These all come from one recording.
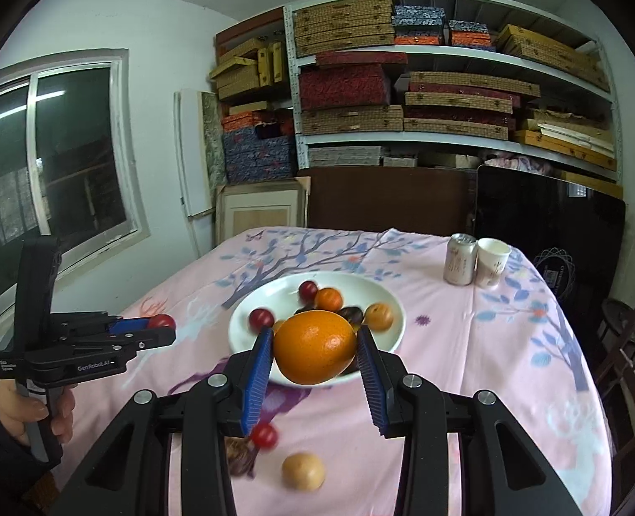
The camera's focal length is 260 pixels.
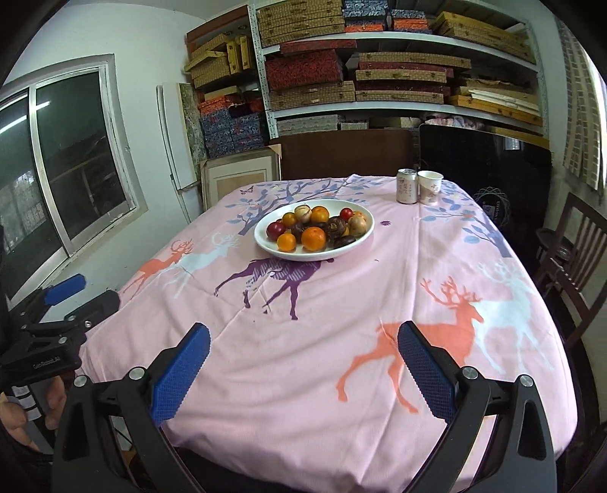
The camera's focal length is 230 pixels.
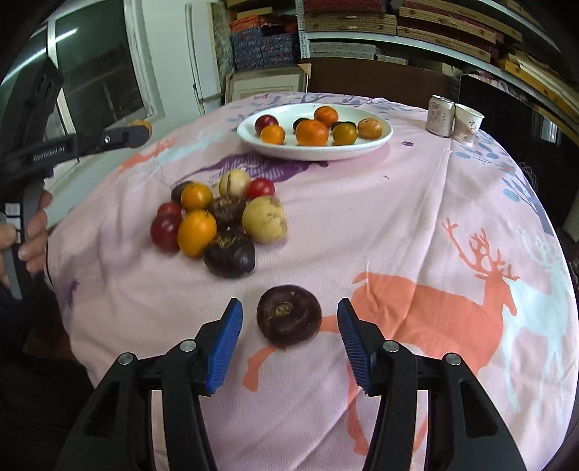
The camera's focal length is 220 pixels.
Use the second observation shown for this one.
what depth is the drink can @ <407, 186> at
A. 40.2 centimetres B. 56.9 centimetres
B. 56.9 centimetres
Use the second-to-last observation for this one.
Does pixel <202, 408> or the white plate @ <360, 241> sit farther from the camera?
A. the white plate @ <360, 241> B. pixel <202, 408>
A. the white plate @ <360, 241>
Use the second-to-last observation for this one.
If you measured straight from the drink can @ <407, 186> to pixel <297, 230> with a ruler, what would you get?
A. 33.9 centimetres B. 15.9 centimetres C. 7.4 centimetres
A. 33.9 centimetres
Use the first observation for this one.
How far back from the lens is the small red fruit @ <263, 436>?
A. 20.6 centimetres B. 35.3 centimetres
A. 20.6 centimetres
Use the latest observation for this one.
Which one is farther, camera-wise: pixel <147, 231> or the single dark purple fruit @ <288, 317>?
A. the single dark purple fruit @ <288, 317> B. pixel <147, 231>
B. pixel <147, 231>
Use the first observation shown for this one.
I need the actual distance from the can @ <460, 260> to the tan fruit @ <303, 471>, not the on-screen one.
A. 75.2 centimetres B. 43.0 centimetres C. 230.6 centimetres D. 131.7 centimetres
B. 43.0 centimetres
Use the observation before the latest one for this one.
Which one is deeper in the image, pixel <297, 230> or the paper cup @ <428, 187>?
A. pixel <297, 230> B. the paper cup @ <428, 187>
B. the paper cup @ <428, 187>
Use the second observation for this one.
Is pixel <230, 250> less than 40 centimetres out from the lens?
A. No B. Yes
A. No
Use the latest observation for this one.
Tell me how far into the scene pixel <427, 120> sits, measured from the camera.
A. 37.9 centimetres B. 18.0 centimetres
A. 37.9 centimetres
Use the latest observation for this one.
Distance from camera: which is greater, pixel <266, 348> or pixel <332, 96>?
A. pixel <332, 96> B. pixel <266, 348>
A. pixel <332, 96>
